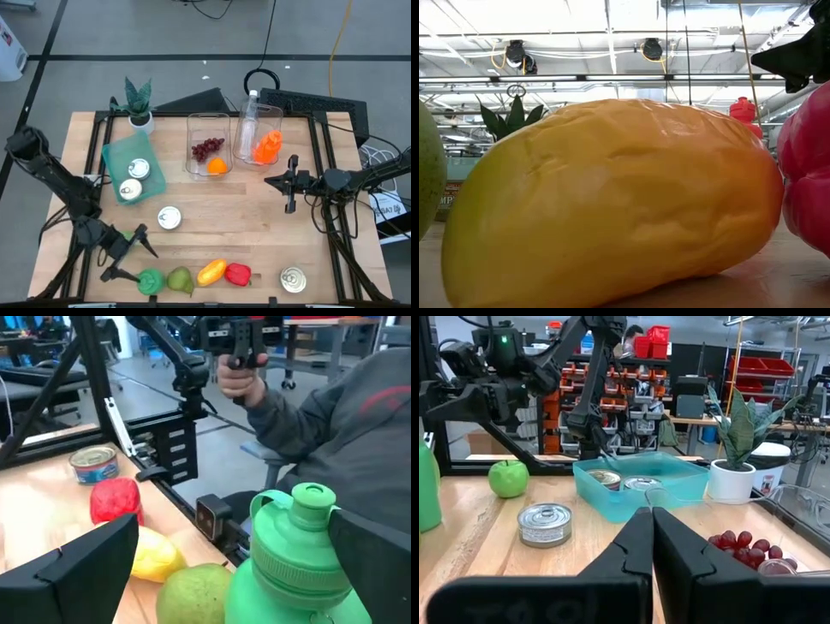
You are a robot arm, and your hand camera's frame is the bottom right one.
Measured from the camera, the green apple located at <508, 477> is 546 millimeters away.
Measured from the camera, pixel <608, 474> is 621 millimeters away.
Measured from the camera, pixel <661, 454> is 725 millimeters away.
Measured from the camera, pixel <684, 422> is 2243 millimeters away.
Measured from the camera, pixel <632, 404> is 2249 millimeters away.
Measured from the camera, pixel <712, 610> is 50 millimeters away.
